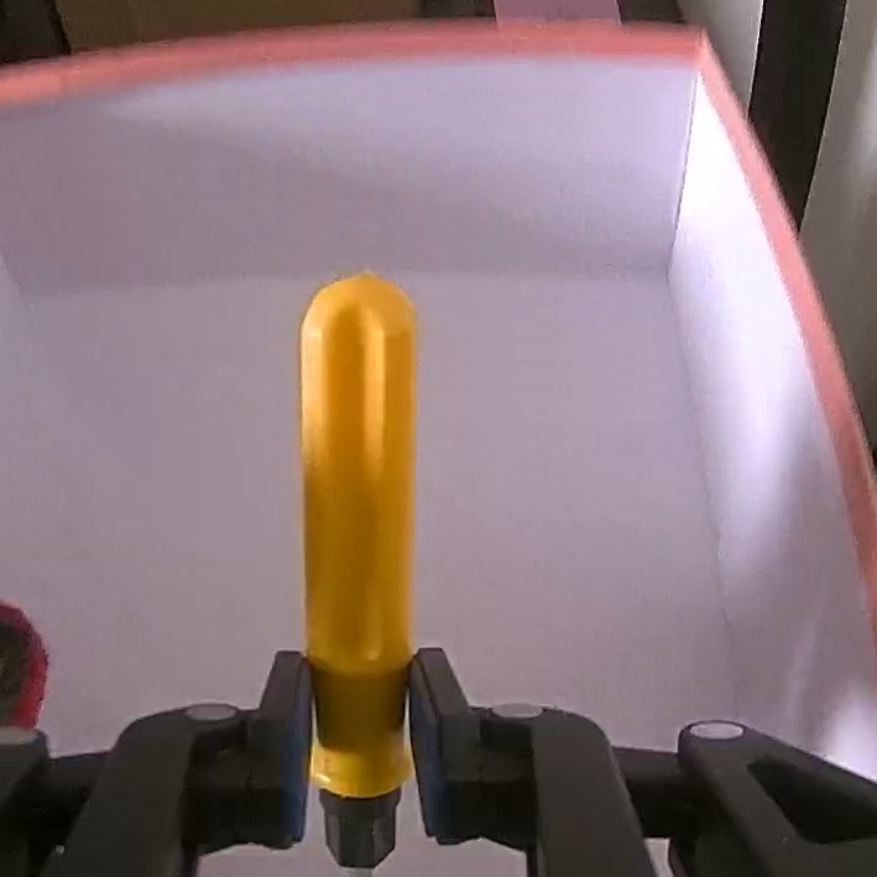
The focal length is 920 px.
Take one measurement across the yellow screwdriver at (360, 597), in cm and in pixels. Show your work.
Real size ~ 1.4 cm
Endpoints: (306, 597), (410, 597)
Size in the image = 410 - 306 = 104 px
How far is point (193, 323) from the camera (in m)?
0.360
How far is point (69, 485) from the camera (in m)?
0.325
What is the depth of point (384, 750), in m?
0.123
